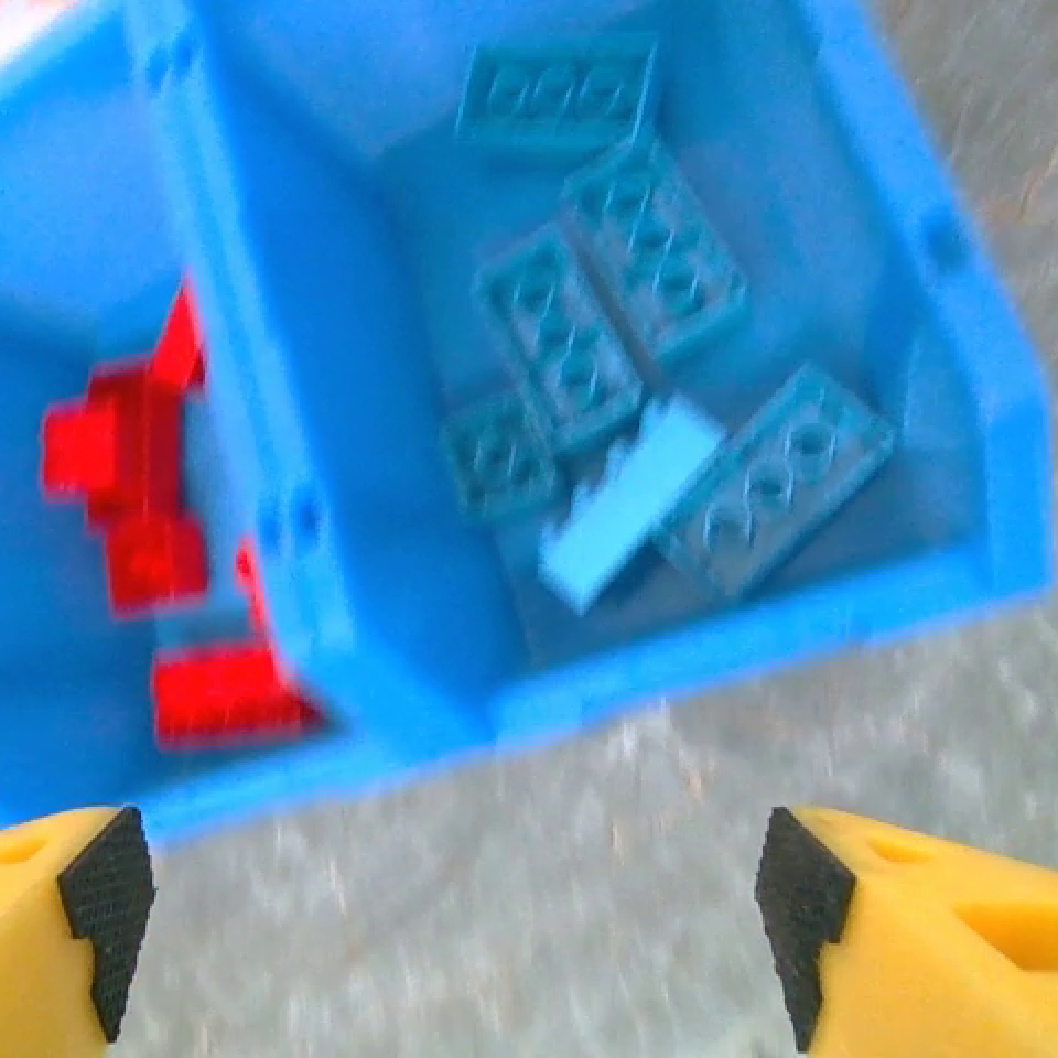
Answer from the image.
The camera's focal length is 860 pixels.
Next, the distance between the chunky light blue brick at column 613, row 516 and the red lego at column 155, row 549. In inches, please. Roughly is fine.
That's roughly 7 in.
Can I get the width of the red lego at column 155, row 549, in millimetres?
I'd estimate 37 mm.
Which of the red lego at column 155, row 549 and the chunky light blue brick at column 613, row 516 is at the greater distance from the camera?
The red lego is deeper.
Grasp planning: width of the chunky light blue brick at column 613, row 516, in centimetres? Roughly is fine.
I'd put it at 2 cm.
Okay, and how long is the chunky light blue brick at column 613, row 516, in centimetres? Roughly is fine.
I'd put the chunky light blue brick at column 613, row 516 at 7 cm.
